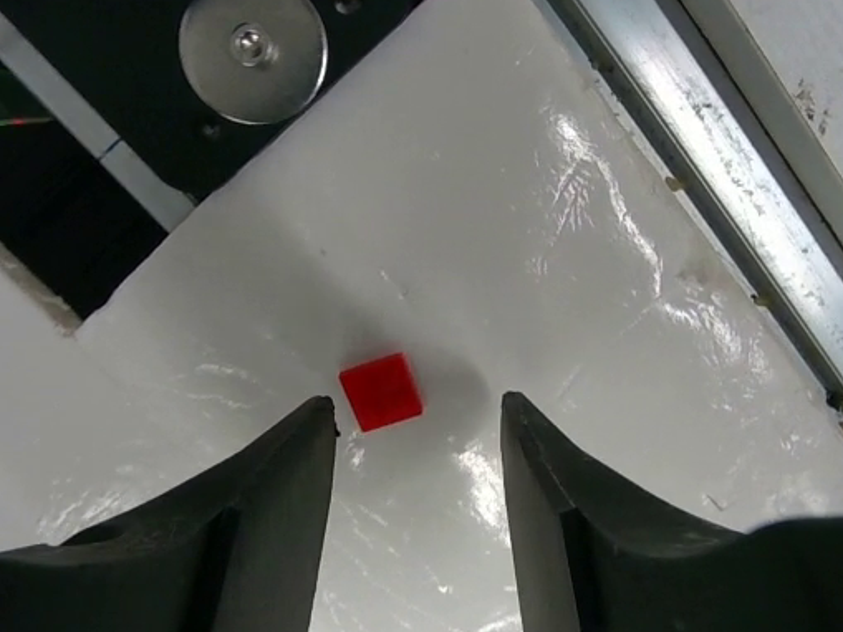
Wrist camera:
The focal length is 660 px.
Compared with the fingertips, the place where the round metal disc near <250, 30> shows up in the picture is higher.
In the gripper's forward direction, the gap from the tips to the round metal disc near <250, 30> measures 2 inches.
